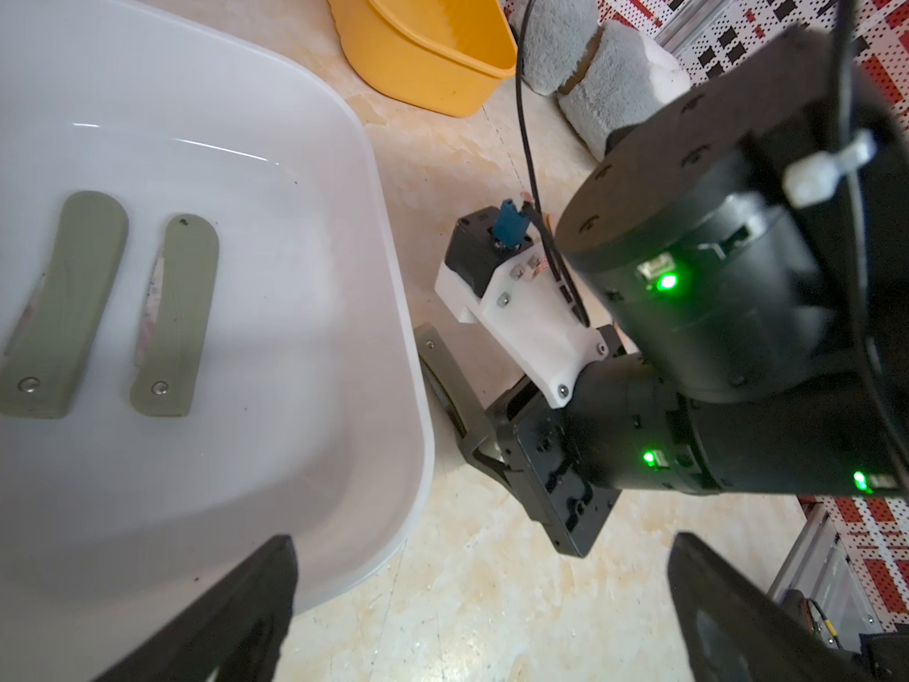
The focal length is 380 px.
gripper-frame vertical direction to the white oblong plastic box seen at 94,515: down
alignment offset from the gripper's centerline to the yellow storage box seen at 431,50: left: 0.037 m, then up: 0.140 m
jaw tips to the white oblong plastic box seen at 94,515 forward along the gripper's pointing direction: 0.044 m
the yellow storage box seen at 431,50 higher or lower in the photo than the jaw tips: higher
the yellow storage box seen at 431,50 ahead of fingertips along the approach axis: 0.299 m
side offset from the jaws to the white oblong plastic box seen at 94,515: left: 0.154 m
